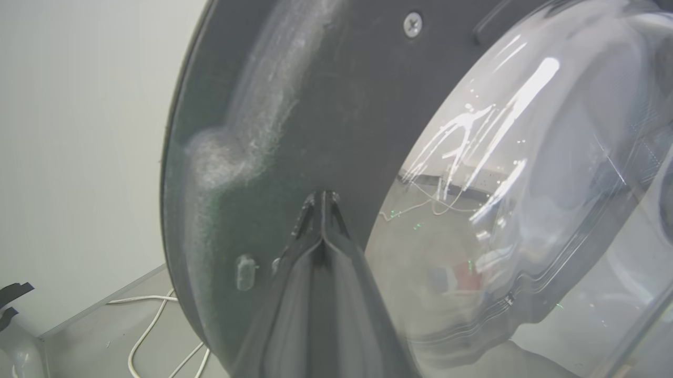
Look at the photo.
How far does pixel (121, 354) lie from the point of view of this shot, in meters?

0.592

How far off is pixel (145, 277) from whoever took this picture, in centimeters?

75.4

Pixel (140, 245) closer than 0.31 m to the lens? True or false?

false

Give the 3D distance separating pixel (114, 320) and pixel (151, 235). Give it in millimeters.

249

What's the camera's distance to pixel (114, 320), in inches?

26.6

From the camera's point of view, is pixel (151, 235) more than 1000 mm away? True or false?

false

